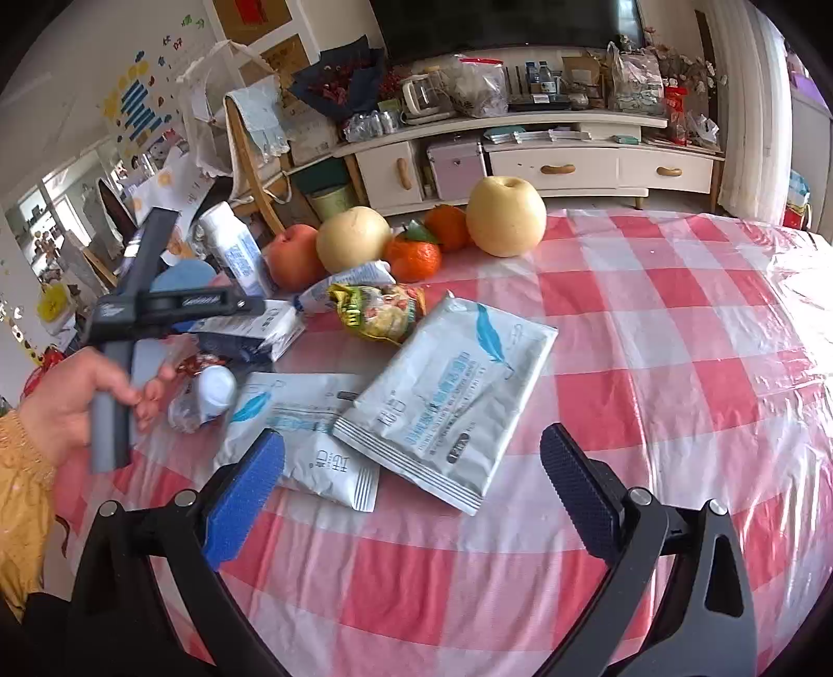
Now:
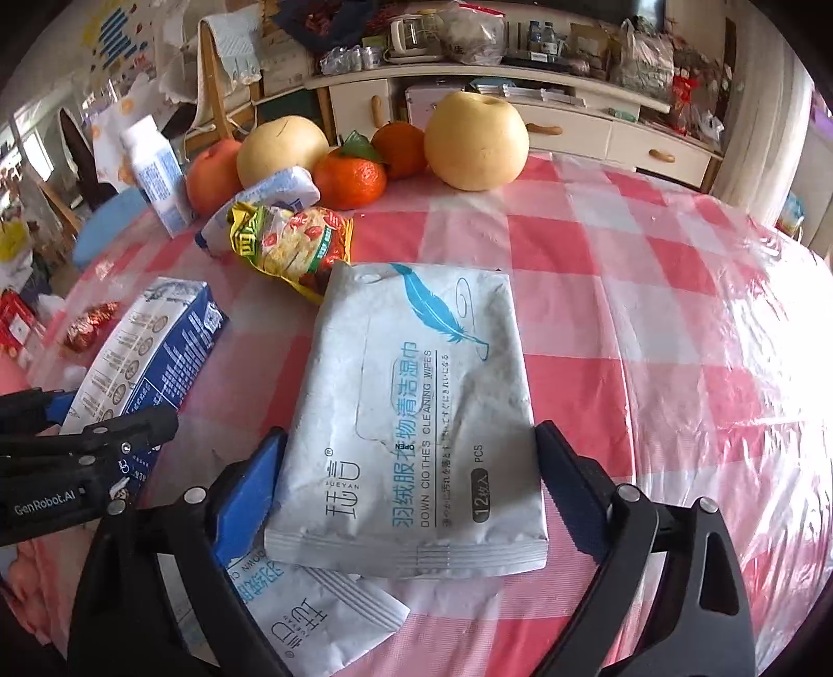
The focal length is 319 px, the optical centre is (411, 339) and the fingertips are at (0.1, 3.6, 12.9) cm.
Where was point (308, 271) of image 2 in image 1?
[404, 333]
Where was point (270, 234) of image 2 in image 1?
[371, 308]
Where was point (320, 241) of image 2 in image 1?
[408, 310]
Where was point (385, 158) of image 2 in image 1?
[439, 238]
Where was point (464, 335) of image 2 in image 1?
[502, 360]
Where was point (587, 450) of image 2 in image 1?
[608, 431]
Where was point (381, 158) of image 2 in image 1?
[436, 239]
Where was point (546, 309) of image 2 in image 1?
[572, 342]
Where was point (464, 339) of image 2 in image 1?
[500, 363]
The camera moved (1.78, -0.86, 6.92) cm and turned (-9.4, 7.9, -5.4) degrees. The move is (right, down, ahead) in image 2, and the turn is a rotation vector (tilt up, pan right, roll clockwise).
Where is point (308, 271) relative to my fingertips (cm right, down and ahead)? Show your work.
Same point in image 1: (404, 333)
Lens distortion: too large to triangulate
Depth by eye ≈ 15.6 cm
Right of the camera ≈ -5.3 cm
Down from the camera ≈ -3.5 cm
From the fingertips = (right, down, depth) - fingertips = (-5.3, -3.5, 15.6) - (0.1, 3.6, 12.9) = (-5.4, -7.1, 2.7) cm
Would the fingertips close on that exact spot? no
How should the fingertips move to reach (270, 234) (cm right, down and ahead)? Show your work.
Same point in image 1: (371, 308)
Lens distortion: too large to triangulate
Depth by eye ≈ 15.1 cm
Right of the camera ≈ -7.5 cm
Down from the camera ≈ -5.6 cm
From the fingertips = (right, down, depth) - fingertips = (-7.5, -5.6, 15.1) - (0.1, 3.6, 12.9) = (-7.6, -9.2, 2.2) cm
Would the fingertips close on that exact spot? no
